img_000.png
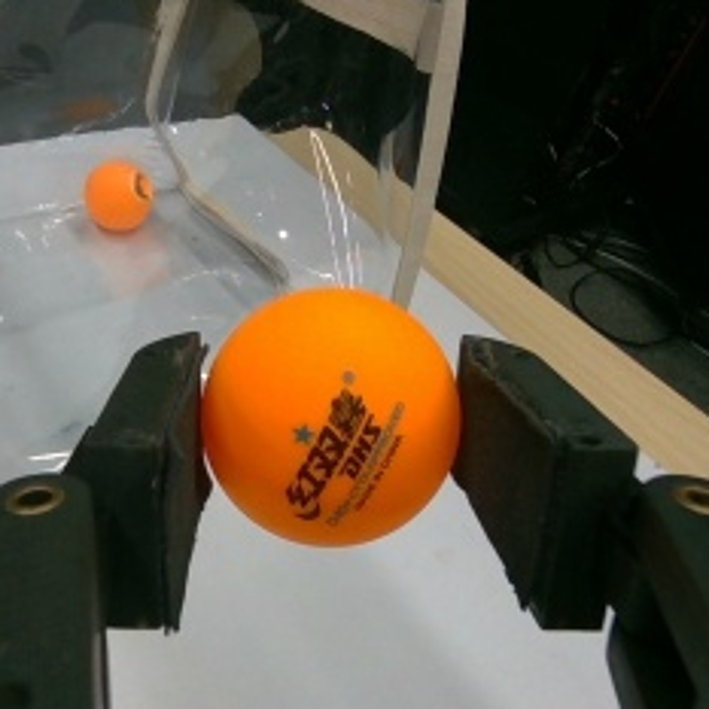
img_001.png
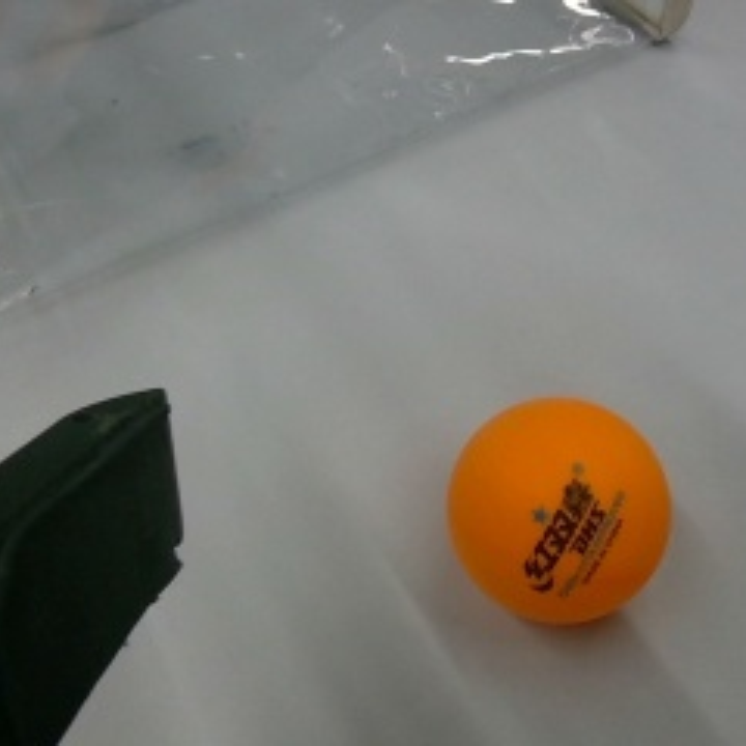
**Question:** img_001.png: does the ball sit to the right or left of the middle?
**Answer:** Right.

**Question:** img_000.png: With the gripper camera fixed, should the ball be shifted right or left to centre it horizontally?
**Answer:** Right.

